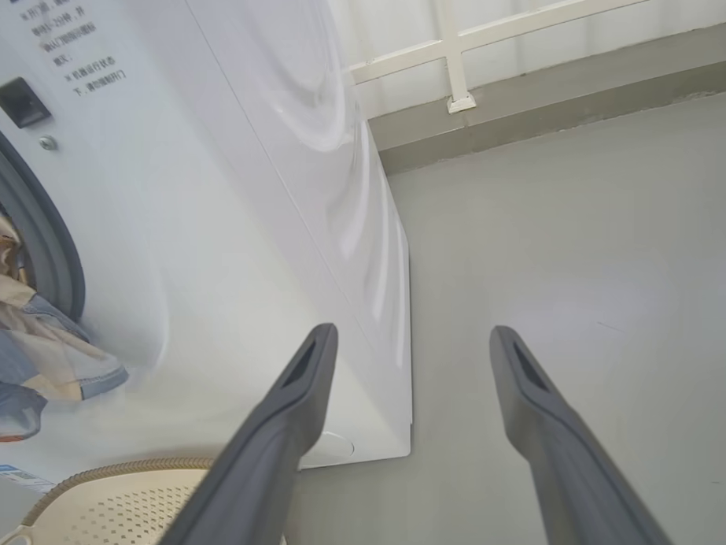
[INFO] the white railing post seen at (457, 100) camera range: 32.0 inches.
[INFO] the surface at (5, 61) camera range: 7.5 inches.
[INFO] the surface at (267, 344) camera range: 11.8 inches.
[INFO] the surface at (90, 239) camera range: 10.6 inches.
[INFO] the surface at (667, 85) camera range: 26.4 inches.
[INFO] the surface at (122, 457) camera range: 18.8 inches.
